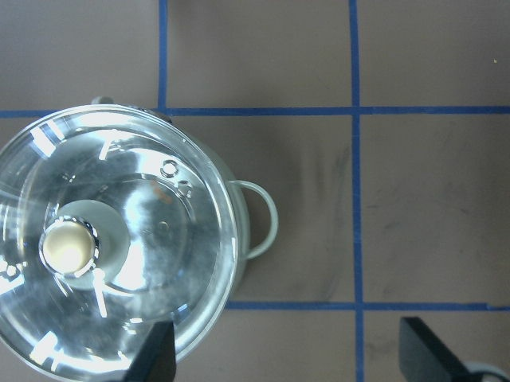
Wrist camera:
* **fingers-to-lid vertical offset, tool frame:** 0.5 inches up
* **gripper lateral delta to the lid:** 4.7 inches left
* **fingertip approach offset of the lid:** 5.2 inches
